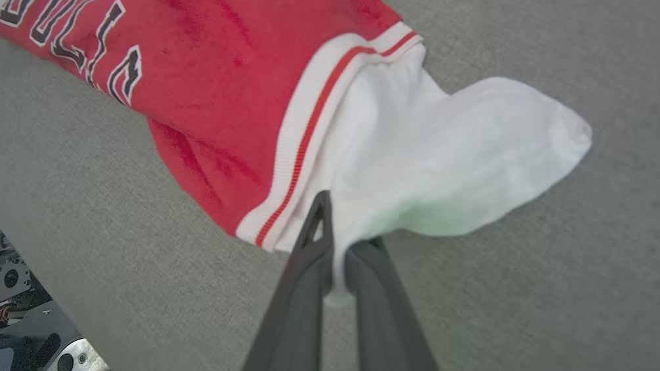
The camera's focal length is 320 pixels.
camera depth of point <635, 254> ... 14.9 cm
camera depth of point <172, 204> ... 19.6 cm
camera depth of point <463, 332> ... 15.3 cm
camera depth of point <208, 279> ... 18.3 cm
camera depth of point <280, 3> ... 17.1 cm
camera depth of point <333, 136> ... 14.7 cm
